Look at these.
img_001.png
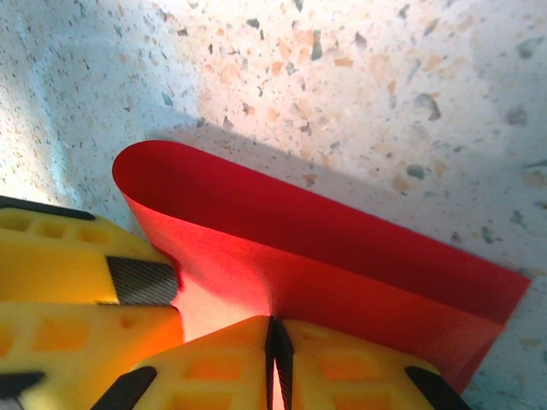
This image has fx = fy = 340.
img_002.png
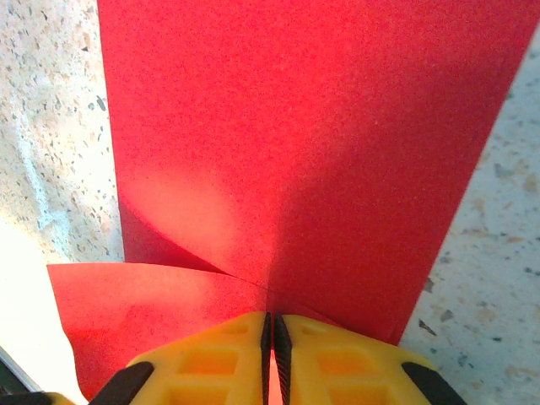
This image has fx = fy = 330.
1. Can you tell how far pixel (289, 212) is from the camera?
78 mm
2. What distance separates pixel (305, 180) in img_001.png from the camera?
70 mm
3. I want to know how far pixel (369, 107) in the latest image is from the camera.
61 mm
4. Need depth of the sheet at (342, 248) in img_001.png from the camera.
68 mm
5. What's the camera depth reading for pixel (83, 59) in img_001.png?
103 mm
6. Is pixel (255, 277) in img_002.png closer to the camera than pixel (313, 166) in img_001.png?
No
